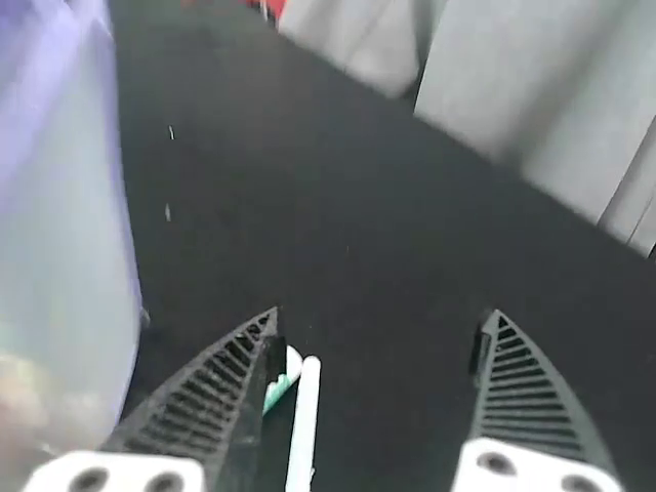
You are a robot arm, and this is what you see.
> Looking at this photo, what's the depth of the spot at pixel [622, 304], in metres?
0.369 m or so.
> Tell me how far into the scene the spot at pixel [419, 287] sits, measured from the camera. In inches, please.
I'd estimate 13.7 in.
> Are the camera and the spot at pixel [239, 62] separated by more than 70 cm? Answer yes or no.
no
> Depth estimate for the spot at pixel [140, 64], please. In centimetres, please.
47.3 cm from the camera.
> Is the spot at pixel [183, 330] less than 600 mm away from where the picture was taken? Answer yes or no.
yes
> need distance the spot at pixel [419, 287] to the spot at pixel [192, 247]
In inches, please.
roughly 6.7 in
